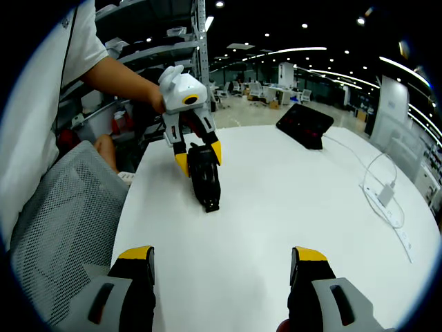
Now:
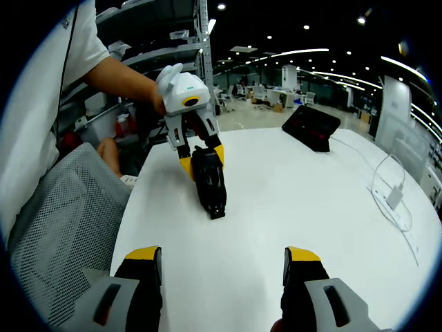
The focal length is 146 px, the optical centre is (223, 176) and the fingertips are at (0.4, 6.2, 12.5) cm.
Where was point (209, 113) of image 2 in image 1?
[206, 112]
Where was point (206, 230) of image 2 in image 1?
[202, 224]
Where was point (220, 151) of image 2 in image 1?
[217, 148]
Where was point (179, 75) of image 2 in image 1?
[180, 76]
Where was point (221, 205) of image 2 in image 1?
[215, 199]
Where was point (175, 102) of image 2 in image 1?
[176, 100]
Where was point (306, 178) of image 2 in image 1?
[299, 175]
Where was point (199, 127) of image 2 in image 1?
[197, 125]
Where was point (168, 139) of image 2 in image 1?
[166, 136]
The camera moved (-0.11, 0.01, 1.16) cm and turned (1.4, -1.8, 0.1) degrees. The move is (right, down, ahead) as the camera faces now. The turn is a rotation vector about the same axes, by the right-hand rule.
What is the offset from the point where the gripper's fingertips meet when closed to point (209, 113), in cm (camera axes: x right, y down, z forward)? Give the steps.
Match in image 1: (206, 112)
Lens distortion: small
Without the rotation = (206, 112) rotated by (-1.4, 1.8, -0.1) degrees = (211, 116)
Parallax in y = 116 - 113 = 3 px, too small to triangulate
Estimated depth ≈ 25.3 cm
Right of the camera ≈ -2.6 cm
Down from the camera ≈ -11.6 cm
From the fingertips = (right, down, depth) - fingertips = (-2.6, -11.6, 25.3) - (0.4, 6.2, 12.5) = (-3.0, -17.8, 12.8) cm
Between the fingers? no
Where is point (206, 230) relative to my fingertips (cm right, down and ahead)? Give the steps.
Match in image 1: (202, 224)
Lens distortion: small
Without the rotation = (202, 224) rotated by (-1.4, 1.8, -0.1) degrees = (207, 228)
Parallax in y = 228 - 230 = -2 px, too small to triangulate
Estimated depth ≈ 20.9 cm
Right of the camera ≈ -2.5 cm
Down from the camera ≈ 8.2 cm
From the fingertips = (right, down, depth) - fingertips = (-2.5, 8.2, 20.9) - (0.4, 6.2, 12.5) = (-2.9, 2.0, 8.4) cm
Between the fingers? no
